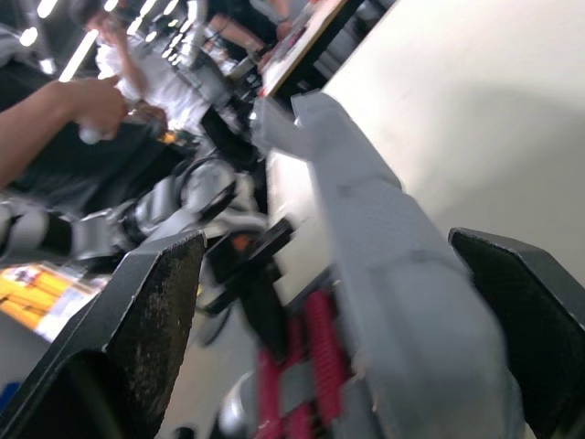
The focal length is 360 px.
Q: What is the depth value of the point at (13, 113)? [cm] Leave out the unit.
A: 47.5
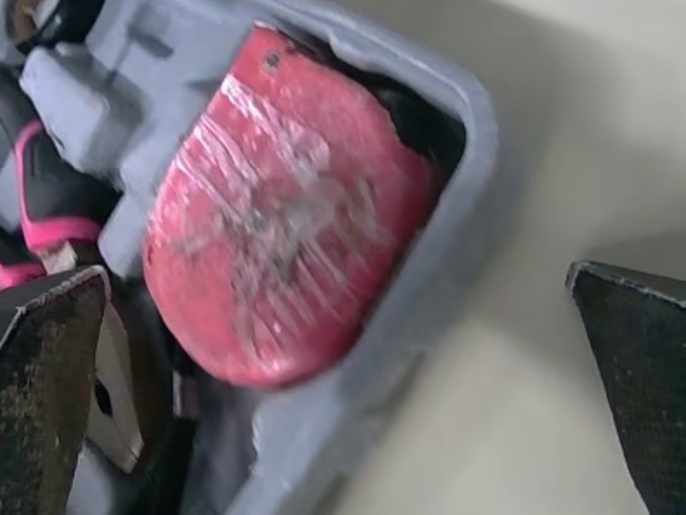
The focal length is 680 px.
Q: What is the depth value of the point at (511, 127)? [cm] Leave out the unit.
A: 10.2
